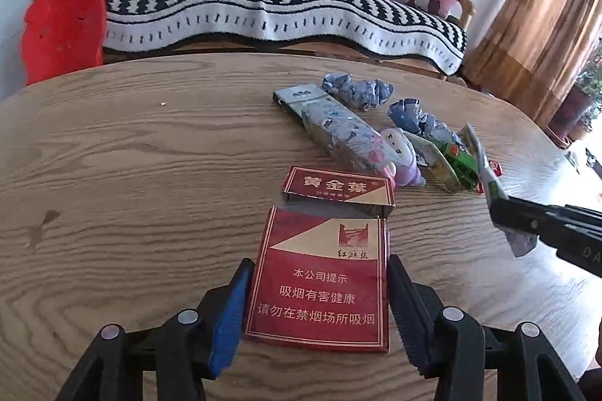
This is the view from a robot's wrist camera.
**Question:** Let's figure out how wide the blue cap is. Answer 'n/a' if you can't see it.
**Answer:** n/a

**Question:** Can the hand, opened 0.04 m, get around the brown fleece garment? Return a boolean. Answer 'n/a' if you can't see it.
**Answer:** n/a

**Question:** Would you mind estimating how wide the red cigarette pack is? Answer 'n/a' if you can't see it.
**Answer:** 0.054 m.

